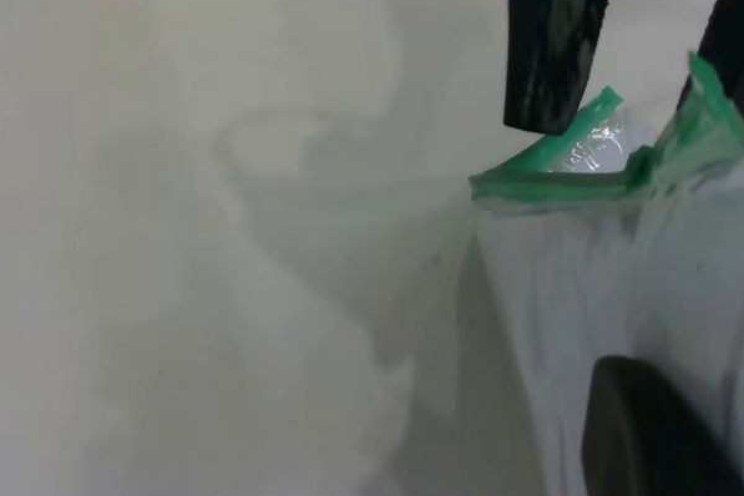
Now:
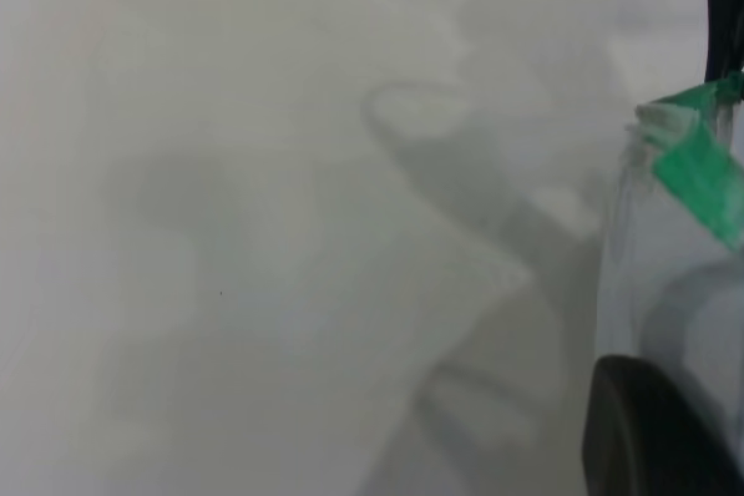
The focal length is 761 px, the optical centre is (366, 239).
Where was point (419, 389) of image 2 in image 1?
[368, 458]
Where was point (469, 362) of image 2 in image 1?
[419, 421]
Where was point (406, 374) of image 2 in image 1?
[354, 443]
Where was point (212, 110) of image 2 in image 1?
[125, 164]
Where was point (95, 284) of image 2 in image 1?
[7, 379]
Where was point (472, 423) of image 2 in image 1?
[427, 490]
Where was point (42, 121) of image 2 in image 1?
out of view
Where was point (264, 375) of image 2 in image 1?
[199, 463]
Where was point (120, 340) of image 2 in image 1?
[38, 441]
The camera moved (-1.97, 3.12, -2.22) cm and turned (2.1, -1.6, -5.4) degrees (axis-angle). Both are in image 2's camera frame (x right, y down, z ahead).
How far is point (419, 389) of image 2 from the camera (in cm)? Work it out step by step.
Same point in image 1: (368, 458)
Lens distortion: small
Without the rotation = (368, 458) rotated by (-2.1, 1.6, 5.4) degrees = (367, 489)
Shift in y = 489 − 389 = 100 px
Pixels from centre = 489 − 239 = 250 px
Depth = (focal length × move down − pixels from centre × move ahead) ÷ shift = (761 × 3.12 − 250 × (-2.22)) ÷ 100 = (2374.32 − (-555)) ÷ 100 = 2929.32 ÷ 100 = 29.3 cm
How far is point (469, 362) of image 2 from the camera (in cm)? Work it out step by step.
Same point in image 1: (419, 421)
Lens distortion: small
Without the rotation = (419, 421) rotated by (-2.1, 1.6, 5.4) degrees = (422, 456)
Shift in y = 456 − 362 = 94 px
Pixels from centre = 456 − 239 = 217 px
Depth = (focal length × move down − pixels from centre × move ahead) ÷ shift = (761 × 3.12 − 217 × (-2.22)) ÷ 94 = (2374.32 − (-481.74)) ÷ 94 = 2856.06 ÷ 94 = 30.4 cm
